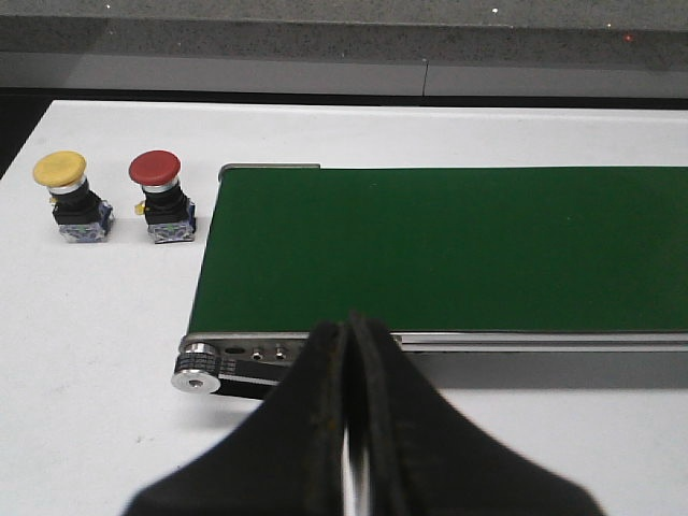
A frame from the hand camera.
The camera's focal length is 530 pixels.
From the wrist camera, does the yellow button at (60, 169) show up left or right of the gripper?
left
the red button at (156, 167) less than 20 inches from the end effector fingertips
(yes/no)
yes
What distance separates the yellow button at (60, 169) from the camera?
16.0 inches
